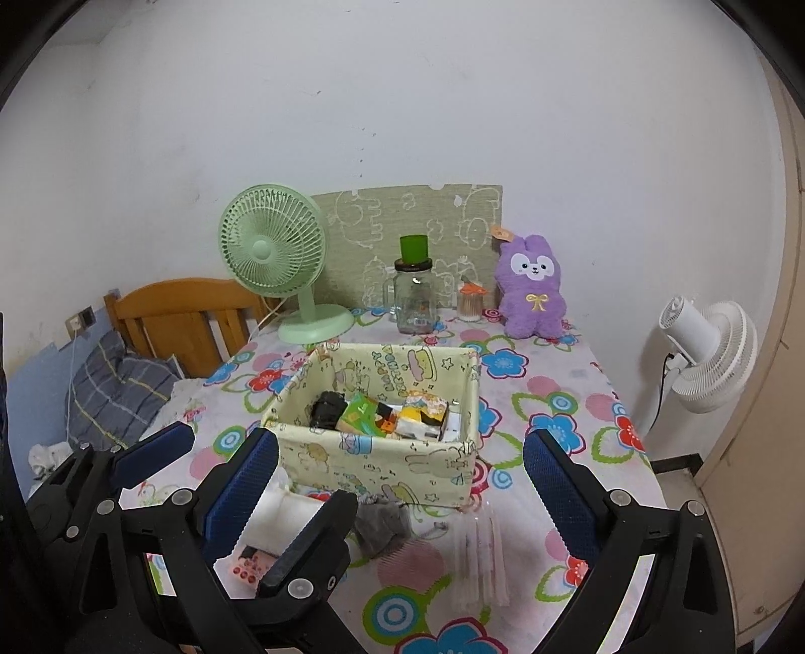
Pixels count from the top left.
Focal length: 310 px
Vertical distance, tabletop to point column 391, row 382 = 5.2 cm
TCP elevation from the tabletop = 18.4 cm
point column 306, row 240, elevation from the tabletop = 21.0 cm
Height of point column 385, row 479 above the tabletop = 4.7 cm
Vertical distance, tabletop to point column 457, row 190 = 26.9 cm
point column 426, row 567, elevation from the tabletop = 0.0 cm
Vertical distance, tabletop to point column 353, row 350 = 9.4 cm
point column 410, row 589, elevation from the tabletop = 0.0 cm
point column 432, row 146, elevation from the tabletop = 36.9 cm
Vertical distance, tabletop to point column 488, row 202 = 24.1 cm
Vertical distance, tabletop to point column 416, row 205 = 23.6 cm
